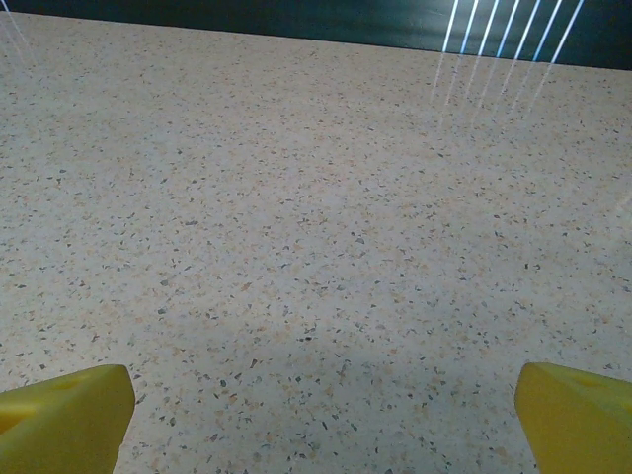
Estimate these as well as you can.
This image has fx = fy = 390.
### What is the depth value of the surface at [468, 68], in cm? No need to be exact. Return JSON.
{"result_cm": 38}

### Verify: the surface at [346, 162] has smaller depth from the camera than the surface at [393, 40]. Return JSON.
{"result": true}

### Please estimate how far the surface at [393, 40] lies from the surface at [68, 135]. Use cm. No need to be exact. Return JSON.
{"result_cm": 32}

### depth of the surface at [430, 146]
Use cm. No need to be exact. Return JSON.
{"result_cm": 29}

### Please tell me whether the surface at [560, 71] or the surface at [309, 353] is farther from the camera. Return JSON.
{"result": "surface at [560, 71]"}

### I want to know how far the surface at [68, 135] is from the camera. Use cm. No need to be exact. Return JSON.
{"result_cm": 29}

